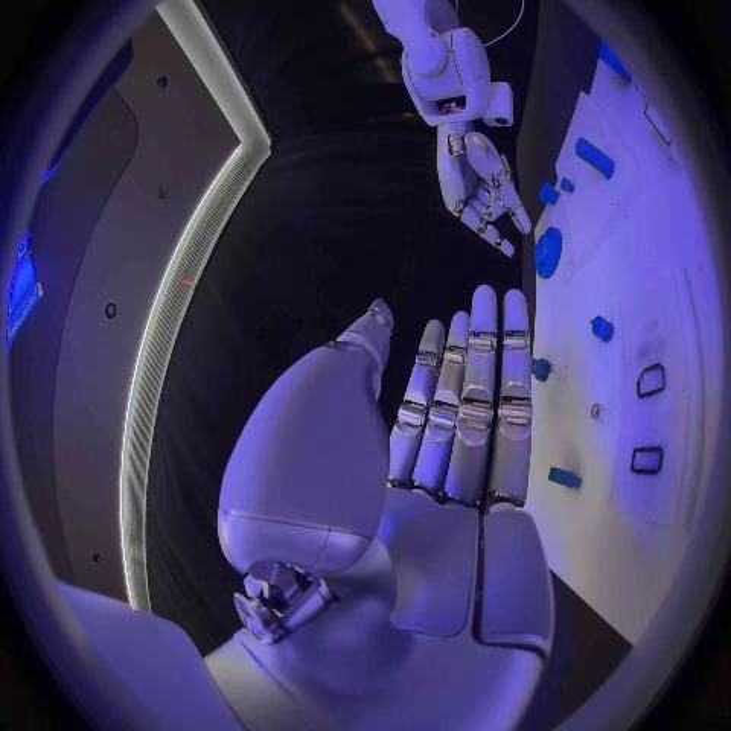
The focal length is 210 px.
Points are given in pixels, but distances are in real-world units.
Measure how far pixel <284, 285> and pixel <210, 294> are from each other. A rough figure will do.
~534 millimeters
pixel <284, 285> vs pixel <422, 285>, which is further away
Pixel <284, 285>
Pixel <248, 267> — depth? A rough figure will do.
~852 millimeters
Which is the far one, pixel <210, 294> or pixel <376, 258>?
Pixel <210, 294>
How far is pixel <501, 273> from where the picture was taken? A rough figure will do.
~575 millimeters
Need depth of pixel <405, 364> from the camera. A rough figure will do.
~587 millimeters
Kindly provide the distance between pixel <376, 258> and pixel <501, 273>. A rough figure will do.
~422 millimeters
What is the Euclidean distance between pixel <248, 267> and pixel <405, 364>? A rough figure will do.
~815 millimeters
